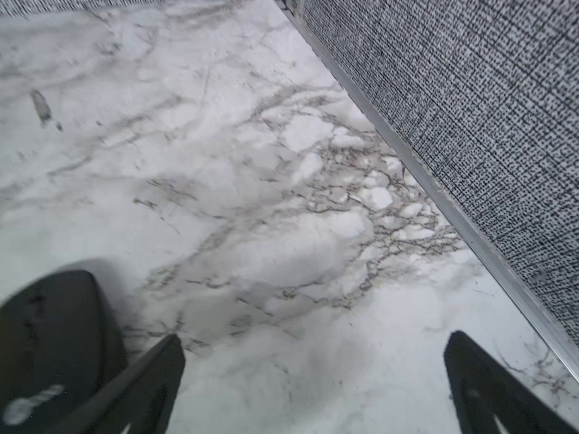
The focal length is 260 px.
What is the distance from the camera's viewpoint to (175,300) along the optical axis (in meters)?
0.19

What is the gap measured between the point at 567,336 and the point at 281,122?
313mm

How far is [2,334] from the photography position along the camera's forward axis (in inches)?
6.27

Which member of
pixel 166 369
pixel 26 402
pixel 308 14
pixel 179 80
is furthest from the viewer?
pixel 308 14

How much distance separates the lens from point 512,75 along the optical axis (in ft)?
0.67

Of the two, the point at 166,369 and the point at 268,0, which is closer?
the point at 166,369

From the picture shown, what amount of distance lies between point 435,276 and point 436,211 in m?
0.07

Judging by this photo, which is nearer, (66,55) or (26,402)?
(26,402)

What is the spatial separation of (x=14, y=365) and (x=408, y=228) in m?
0.27

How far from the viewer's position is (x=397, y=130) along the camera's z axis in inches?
12.52

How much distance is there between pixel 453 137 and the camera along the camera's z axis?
26.2 centimetres

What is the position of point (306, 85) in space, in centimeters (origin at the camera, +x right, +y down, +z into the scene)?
(2.2, -15.0, 31.2)

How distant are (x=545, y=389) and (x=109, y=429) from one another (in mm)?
263

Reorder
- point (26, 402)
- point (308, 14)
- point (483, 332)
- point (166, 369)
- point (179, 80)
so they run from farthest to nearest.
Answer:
1. point (308, 14)
2. point (179, 80)
3. point (483, 332)
4. point (26, 402)
5. point (166, 369)

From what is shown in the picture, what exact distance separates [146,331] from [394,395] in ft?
0.54

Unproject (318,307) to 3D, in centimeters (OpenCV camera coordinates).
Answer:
(2.2, 6.1, 19.0)

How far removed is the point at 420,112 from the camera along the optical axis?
0.29m

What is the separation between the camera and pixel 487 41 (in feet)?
0.69

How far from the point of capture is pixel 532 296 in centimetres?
22.0

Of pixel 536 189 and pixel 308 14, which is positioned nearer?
pixel 536 189

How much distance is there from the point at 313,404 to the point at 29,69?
391mm

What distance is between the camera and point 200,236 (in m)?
0.21

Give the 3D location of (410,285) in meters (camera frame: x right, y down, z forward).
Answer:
(0.098, 0.051, 0.203)
